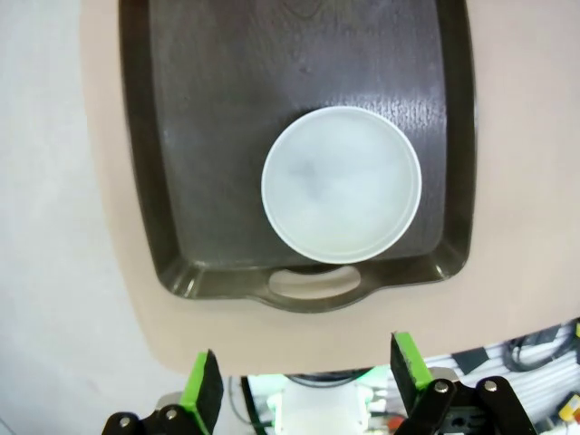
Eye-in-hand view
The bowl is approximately 137 millimeters in width.
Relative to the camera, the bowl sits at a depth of 273 millimeters.
